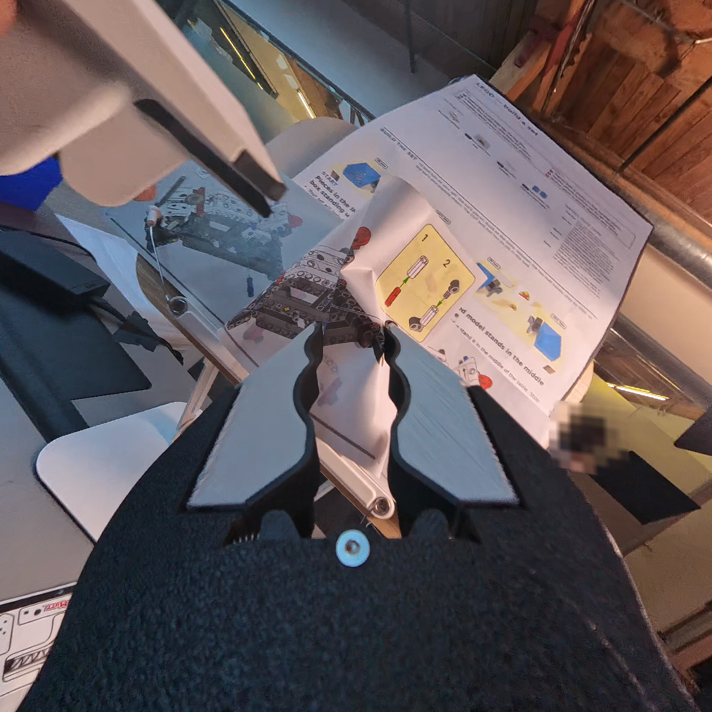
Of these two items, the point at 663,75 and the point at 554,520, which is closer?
the point at 554,520

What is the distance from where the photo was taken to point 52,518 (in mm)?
206

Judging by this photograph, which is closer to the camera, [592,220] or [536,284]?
[536,284]

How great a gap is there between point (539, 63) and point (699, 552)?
476.4cm

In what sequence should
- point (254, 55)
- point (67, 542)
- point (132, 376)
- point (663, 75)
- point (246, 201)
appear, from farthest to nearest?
point (254, 55), point (663, 75), point (132, 376), point (67, 542), point (246, 201)

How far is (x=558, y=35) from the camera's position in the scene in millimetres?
1944

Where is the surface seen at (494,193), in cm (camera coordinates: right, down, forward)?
(13.3, -15.6, 28.6)

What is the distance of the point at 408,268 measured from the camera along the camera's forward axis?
0.220 metres

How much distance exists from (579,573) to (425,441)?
0.118 ft

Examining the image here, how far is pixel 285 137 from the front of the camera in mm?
265

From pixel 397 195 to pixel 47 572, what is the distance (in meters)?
0.334

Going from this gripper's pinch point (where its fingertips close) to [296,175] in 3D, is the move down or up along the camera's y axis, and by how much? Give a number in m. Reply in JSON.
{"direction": "up", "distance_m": 0.140}

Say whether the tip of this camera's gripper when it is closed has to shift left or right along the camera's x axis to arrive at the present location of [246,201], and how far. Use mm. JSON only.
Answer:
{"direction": "left", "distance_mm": 54}

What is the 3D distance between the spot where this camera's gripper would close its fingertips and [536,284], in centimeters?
19.4

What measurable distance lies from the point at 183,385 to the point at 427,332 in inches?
13.15

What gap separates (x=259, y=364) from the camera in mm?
182

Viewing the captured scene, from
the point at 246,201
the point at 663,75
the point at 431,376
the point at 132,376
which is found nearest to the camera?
the point at 431,376

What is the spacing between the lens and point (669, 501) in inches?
46.41

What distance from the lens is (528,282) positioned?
257 mm

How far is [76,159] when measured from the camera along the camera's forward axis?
11.6cm

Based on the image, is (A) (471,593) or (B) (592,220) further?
(B) (592,220)

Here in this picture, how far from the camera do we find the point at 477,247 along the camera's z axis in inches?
10.24

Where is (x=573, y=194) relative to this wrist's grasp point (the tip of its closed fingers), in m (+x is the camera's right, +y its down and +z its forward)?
(0.232, -0.159, 0.167)

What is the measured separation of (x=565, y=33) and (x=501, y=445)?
10.449ft

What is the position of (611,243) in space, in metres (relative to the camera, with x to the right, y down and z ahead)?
(0.261, -0.115, 0.305)

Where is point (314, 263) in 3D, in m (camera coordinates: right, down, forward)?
(-0.025, -0.055, 0.176)

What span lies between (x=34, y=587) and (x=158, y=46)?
0.910ft
